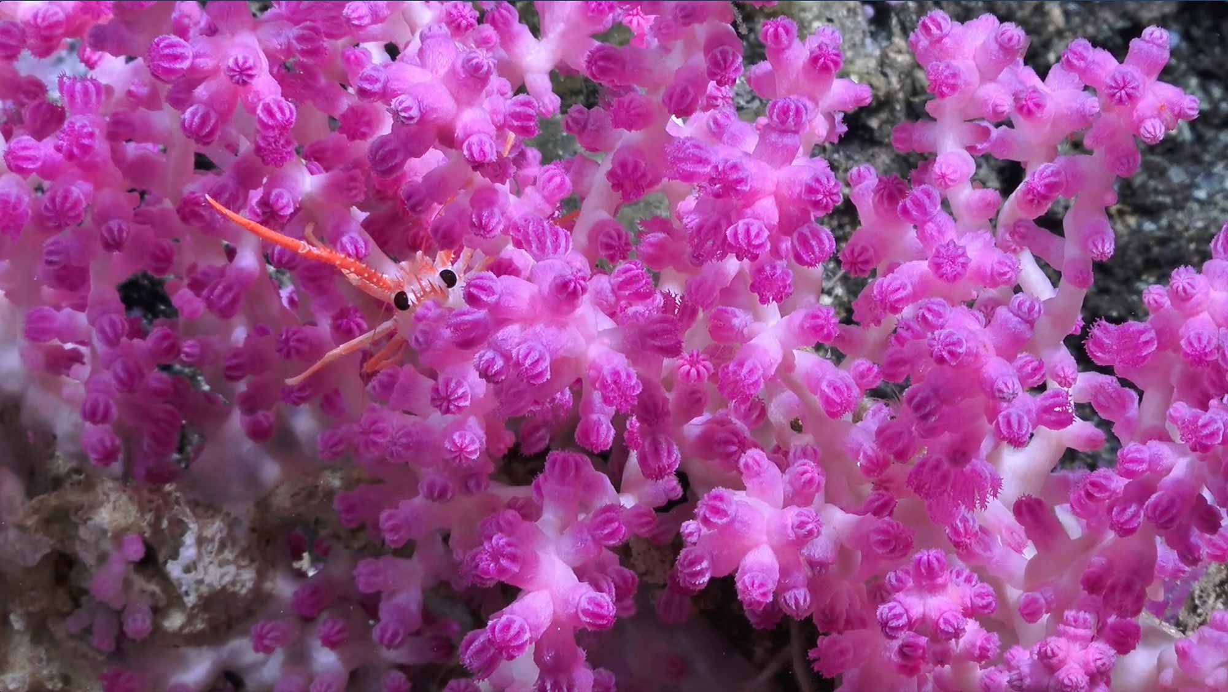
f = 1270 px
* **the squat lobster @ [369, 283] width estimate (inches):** 1.0
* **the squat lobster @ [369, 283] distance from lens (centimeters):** 24.4
